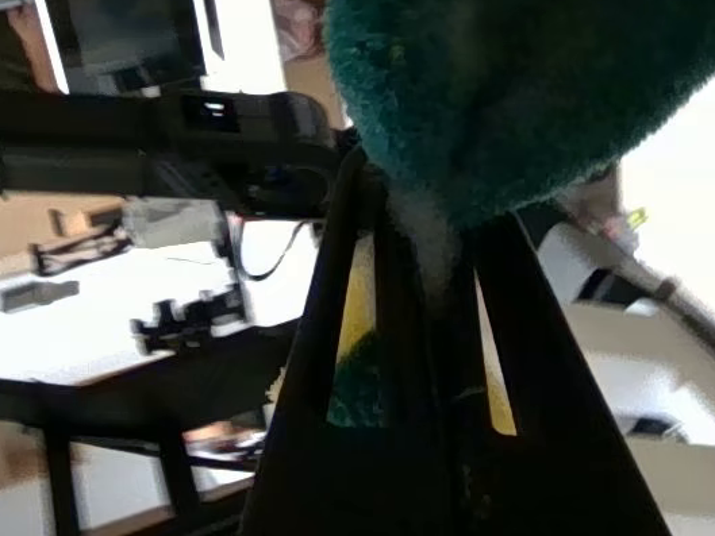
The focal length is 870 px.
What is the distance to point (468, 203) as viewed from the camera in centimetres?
9.7

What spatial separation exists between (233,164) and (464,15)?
54.2 cm

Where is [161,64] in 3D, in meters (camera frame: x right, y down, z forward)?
(-0.354, -0.368, 1.552)

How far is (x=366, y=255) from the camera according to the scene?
0.106 m

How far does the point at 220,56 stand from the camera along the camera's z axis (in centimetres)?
151.0

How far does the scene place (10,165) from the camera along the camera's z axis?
0.577 metres

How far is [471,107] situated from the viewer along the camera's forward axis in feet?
0.306

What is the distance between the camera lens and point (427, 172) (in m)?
0.096

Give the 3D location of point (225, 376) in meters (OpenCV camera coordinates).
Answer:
(-0.056, 0.045, 0.371)

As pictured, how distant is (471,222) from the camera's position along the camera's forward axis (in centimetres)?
9.9

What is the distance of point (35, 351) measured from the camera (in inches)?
132.59

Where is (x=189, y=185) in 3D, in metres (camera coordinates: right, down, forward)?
(-0.116, -0.058, 0.604)

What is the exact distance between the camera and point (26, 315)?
11.080 ft
